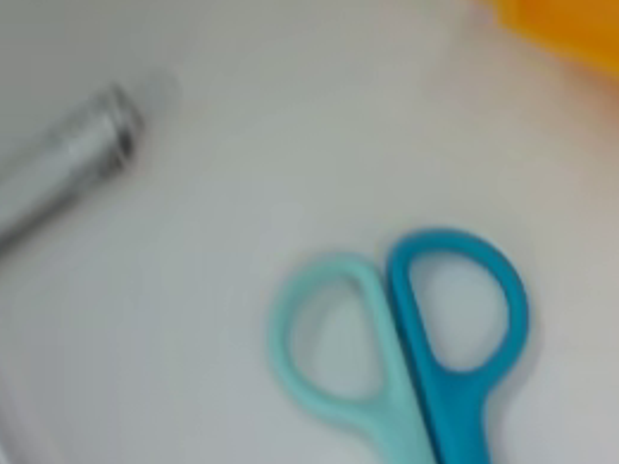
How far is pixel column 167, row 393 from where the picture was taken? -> Around 292 mm
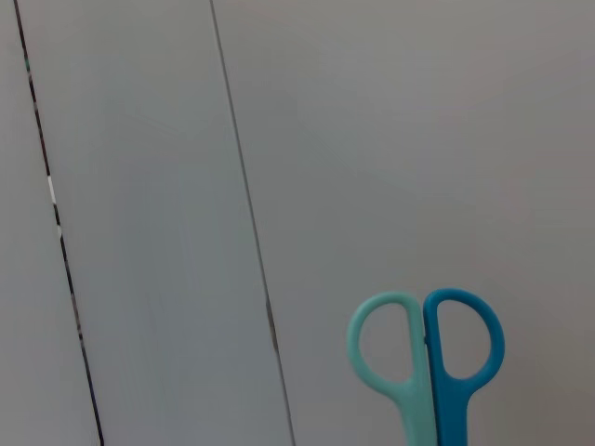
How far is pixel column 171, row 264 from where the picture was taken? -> Around 597 mm
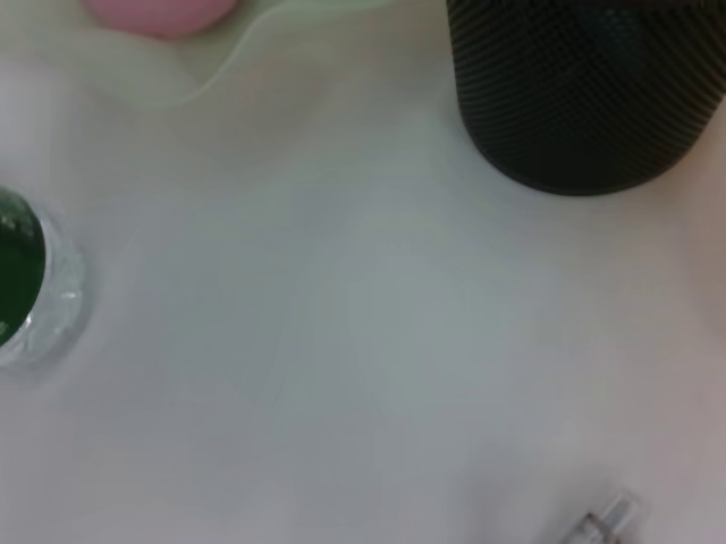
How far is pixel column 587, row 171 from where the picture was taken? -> Around 198 mm
